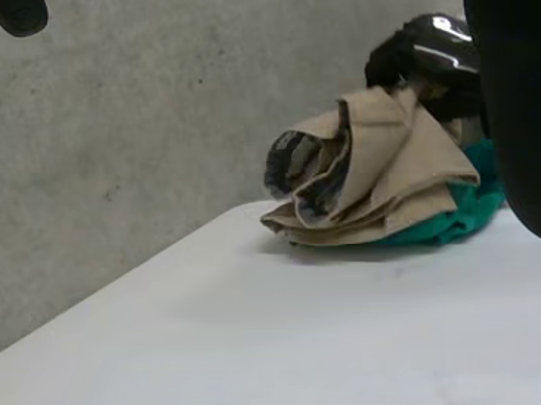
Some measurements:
The camera's distance to point (212, 288) comes out to 24.9 inches.
Looking through the camera, point (89, 226) is about 29.0 inches away.
The distance separating point (212, 288) and point (89, 226) is roughly 8.1 inches.
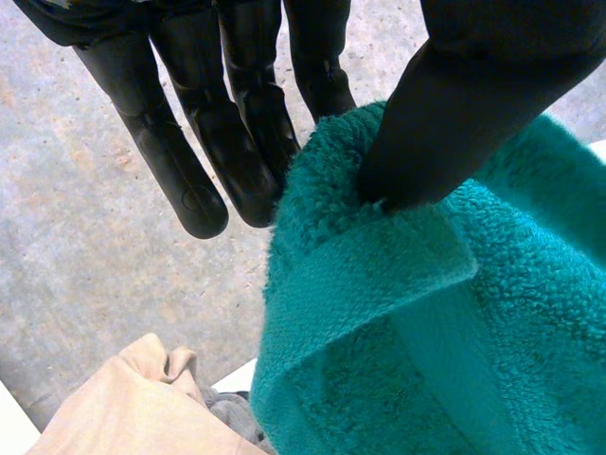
The camera's distance to point (156, 422) comes out to 10.9 inches.
Looking through the camera, point (282, 65) is about 26.2 inches away.
The distance separating point (27, 85) and point (282, 65) is roughly 15.9 inches.
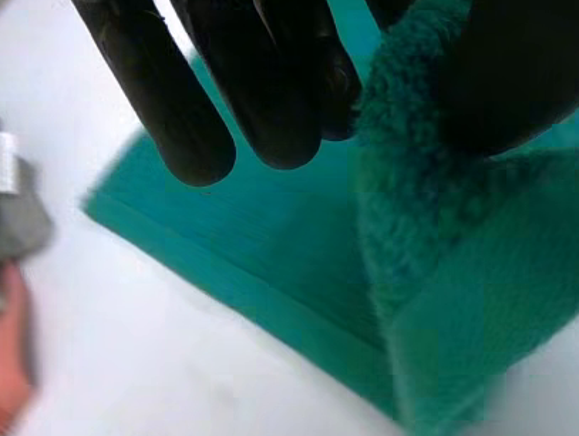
The camera's distance to point (125, 240) comes out to 12.8 inches.
Looking through the camera, point (44, 275) is about 13.7 inches away.
The distance separating point (93, 298) and point (303, 183) is roughly 5.3 inches.
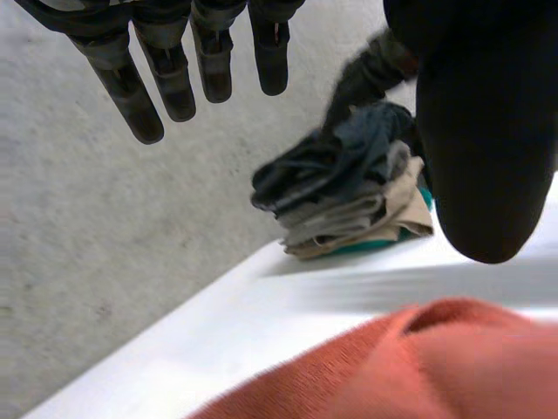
The camera's distance to point (404, 221) comes out to 18.3 inches.
Looking through the camera, point (92, 290) is about 23.4 inches away.
The distance separating point (404, 221) and point (22, 268) is roughly 22.9 inches.
